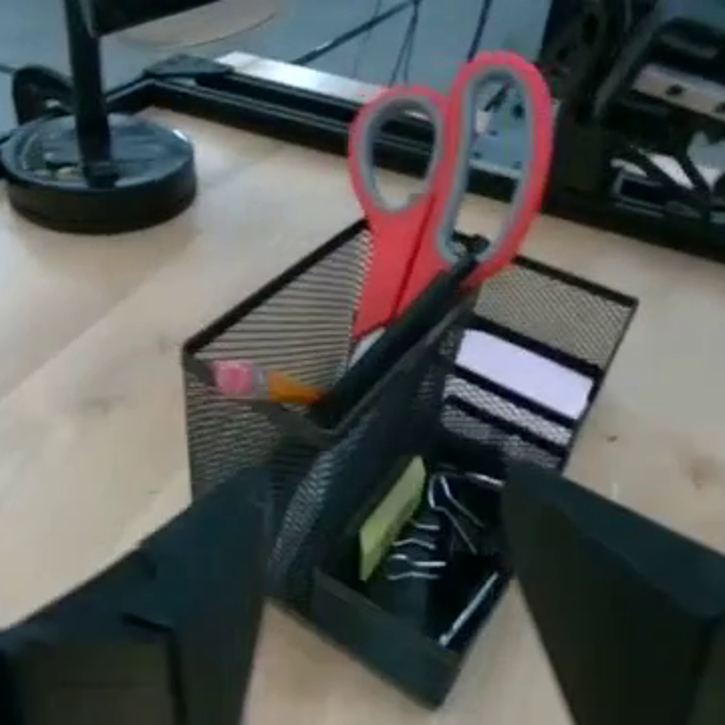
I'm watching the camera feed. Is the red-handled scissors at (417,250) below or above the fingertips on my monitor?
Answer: Above
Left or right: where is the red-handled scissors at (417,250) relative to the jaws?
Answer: Right
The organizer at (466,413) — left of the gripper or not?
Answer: No
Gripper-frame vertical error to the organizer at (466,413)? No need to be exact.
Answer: Down by 7 centimetres
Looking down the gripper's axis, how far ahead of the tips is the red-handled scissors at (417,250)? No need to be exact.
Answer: 12 centimetres
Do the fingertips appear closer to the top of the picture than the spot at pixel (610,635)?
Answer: Yes
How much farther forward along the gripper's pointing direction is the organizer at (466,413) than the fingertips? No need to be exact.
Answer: 19 centimetres
